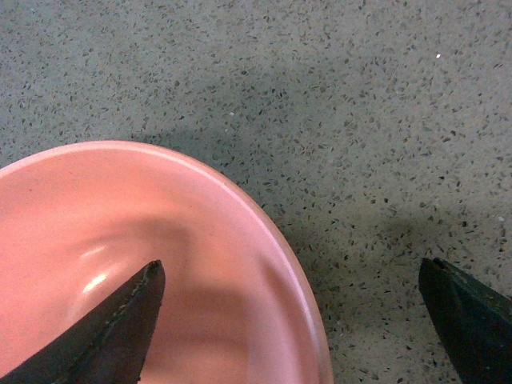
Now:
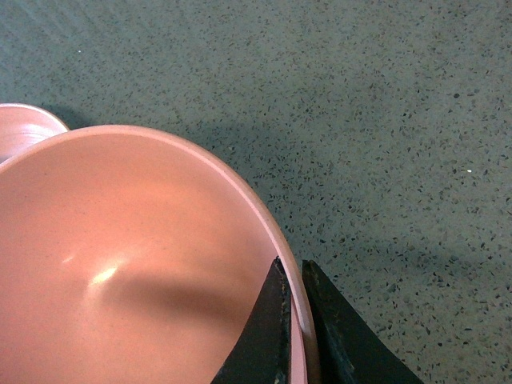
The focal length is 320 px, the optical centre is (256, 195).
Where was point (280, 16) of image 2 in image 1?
out of view
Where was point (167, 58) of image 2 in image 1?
out of view
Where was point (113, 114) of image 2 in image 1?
out of view
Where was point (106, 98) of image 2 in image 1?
out of view
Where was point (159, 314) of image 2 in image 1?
out of view
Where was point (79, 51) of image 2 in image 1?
out of view
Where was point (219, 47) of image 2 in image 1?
out of view
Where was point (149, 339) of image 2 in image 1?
out of view
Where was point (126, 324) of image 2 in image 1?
out of view
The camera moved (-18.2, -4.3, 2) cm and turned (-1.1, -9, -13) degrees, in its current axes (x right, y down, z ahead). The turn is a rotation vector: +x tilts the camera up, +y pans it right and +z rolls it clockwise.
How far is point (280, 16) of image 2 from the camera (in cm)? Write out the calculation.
Same point in image 1: out of view, so can't triangulate
Estimated depth ≈ 22.7 cm
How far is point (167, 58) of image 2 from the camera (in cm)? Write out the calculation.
Same point in image 1: out of view, so can't triangulate
Estimated depth ≈ 24.0 cm
